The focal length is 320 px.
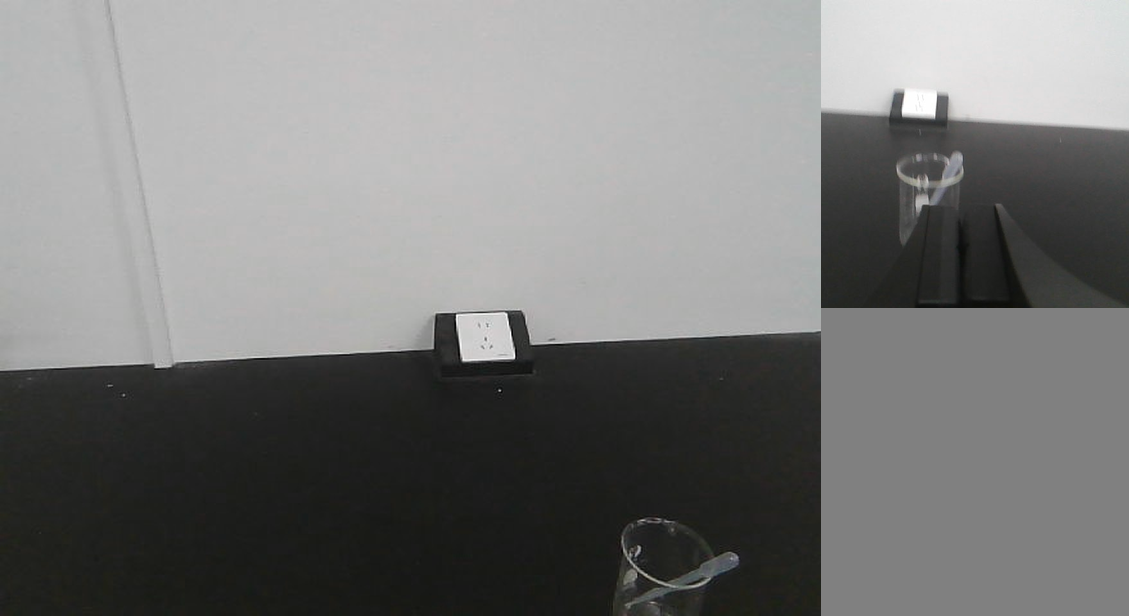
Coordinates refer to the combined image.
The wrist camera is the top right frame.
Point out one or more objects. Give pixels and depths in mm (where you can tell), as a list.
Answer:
- beaker (913, 202)
- pipette (945, 175): 336 mm

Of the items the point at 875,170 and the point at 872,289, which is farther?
the point at 875,170

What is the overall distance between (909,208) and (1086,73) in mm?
675

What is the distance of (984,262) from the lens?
0.08 meters

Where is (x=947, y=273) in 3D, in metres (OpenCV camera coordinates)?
(-0.007, 0.030, 0.081)

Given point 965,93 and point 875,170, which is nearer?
point 875,170

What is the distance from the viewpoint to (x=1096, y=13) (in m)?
0.79

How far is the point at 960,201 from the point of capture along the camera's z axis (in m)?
0.49

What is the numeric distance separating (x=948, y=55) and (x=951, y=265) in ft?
2.58

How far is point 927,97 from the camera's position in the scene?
0.83 meters

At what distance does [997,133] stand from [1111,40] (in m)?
0.37

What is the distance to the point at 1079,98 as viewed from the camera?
2.869ft

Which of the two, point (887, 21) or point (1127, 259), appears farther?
point (887, 21)

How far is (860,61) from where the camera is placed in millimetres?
808

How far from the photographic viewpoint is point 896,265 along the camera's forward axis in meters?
0.09

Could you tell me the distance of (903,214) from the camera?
1.190 feet

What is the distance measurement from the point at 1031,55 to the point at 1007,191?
17.38 inches

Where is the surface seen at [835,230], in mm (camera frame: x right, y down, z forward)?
(-177, 97, 398)
